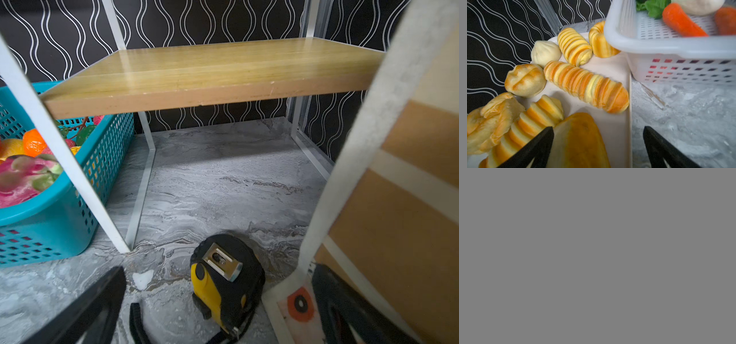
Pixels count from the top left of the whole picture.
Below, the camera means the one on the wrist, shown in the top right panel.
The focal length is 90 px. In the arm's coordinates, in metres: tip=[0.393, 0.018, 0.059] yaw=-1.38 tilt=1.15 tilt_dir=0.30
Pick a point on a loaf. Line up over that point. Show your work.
Loaf: at (577, 139)
Going straight down, the gripper lands at: (605, 139)
Error right in the picture ≈ -0.022 m
Error up in the picture ≈ -0.005 m
Picture right, in the arm's axes = (cos(yaw), sin(yaw)) = (cos(-1.38), sin(-1.38)) = (0.190, -0.982)
Picture up, in the arm's axes = (-sin(yaw), cos(yaw)) = (0.982, 0.190)
Move = error right · picture right + error up · picture up = -0.022 · (0.190, -0.982) + (-0.005) · (0.982, 0.190) = (-0.009, 0.021) m
Target = tip + move = (0.393, 0.018) + (-0.009, 0.021) = (0.384, 0.039) m
Length of the move = √((-0.009)² + 0.021²) = 0.023 m
Already lined up (within 0.02 m)? 0.023 ≥ 0.02, so no
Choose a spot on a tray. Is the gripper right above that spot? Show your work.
Tray: at (614, 69)
Going straight down, the gripper lands at: (605, 139)
Error right in the picture ≈ 0.024 m
Error up in the picture ≈ 0.113 m
Picture right, in the arm's axes = (cos(yaw), sin(yaw)) = (cos(-1.38), sin(-1.38)) = (0.190, -0.982)
Picture up, in the arm's axes = (-sin(yaw), cos(yaw)) = (0.982, 0.190)
Move = error right · picture right + error up · picture up = 0.024 · (0.190, -0.982) + 0.113 · (0.982, 0.190) = (0.116, -0.002) m
Target = tip + move = (0.393, 0.018) + (0.116, -0.002) = (0.509, 0.016) m
Length of the move = √(0.116² + (-0.002)²) = 0.116 m
Lined up (within 0.02 m)? 0.116 ≥ 0.02, so no
